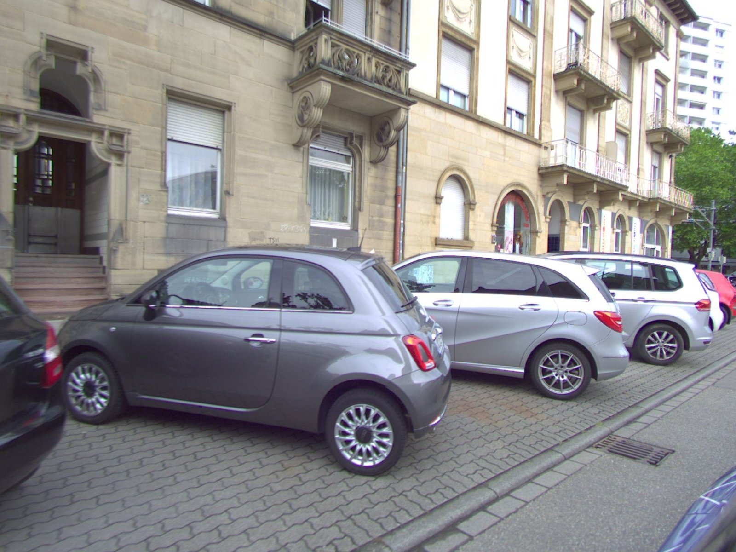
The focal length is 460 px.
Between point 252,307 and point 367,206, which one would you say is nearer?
point 252,307

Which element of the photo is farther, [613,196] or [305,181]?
[613,196]

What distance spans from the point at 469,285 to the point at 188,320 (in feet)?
10.5

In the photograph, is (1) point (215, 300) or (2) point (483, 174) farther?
(2) point (483, 174)

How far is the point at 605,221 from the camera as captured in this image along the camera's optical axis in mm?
20750

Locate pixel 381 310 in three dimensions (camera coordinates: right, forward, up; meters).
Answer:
(0.09, 3.23, -0.24)

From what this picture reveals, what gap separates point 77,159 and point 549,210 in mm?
15071

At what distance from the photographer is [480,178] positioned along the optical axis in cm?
1433

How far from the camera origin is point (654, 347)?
7344mm

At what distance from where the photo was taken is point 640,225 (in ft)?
77.6

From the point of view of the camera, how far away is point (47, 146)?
29.5ft

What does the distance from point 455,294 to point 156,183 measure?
555cm

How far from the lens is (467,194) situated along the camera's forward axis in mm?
14085

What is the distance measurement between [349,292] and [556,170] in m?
15.4

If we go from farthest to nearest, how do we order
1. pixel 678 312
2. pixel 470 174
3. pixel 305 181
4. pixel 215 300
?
pixel 470 174 > pixel 305 181 > pixel 678 312 > pixel 215 300

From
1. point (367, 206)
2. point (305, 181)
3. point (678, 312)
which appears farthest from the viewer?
point (367, 206)

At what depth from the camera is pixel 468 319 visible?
17.6ft

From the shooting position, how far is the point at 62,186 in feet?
30.2

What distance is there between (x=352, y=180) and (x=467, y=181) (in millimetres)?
4368

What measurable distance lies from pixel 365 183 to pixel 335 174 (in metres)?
0.92

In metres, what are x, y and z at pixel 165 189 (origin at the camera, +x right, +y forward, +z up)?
(-3.58, 7.89, 1.48)

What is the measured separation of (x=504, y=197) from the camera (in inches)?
617

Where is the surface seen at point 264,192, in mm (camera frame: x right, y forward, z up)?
(-2121, 9215, 1630)
